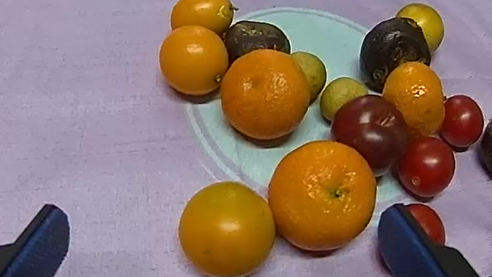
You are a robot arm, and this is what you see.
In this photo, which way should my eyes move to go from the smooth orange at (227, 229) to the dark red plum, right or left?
right
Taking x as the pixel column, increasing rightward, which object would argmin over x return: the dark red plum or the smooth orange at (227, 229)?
the smooth orange
